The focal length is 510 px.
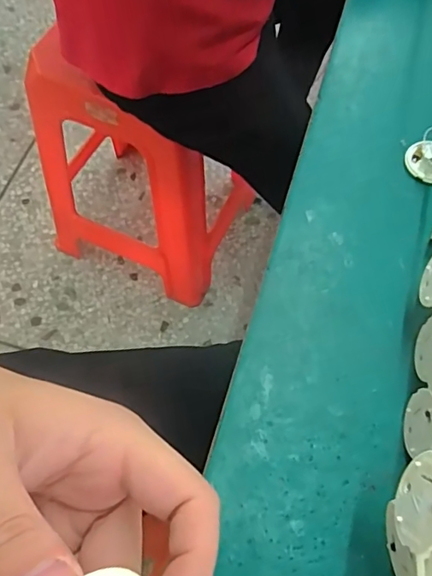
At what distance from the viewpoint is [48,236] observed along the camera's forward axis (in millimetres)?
1254

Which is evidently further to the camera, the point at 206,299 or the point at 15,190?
the point at 15,190

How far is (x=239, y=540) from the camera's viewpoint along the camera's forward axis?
0.262m

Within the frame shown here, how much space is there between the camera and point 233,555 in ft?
0.850

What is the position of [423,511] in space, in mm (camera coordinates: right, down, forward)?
(81, 87, 189)

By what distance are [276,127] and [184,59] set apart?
15.5cm

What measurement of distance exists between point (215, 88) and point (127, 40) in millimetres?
120

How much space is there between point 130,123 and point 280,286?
57.3 centimetres

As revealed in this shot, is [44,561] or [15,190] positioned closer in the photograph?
[44,561]

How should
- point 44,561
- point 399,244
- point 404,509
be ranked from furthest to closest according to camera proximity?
point 399,244, point 404,509, point 44,561

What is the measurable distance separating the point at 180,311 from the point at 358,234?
0.827 m

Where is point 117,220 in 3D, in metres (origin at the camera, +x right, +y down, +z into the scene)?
(-0.235, -0.160, 1.287)

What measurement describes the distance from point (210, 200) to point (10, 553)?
4.065ft

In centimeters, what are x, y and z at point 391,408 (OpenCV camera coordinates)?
(10.6, 7.3, 29.7)

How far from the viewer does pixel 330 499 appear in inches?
10.75

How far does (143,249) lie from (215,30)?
0.506 metres

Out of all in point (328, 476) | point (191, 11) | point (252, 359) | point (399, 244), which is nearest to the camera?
point (328, 476)

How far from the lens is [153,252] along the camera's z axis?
1061 mm

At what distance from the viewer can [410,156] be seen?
39.4 cm

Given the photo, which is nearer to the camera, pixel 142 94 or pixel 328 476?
pixel 328 476

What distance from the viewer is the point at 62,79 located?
80.8cm

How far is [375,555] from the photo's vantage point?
258 millimetres

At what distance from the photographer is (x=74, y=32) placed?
65.7 centimetres
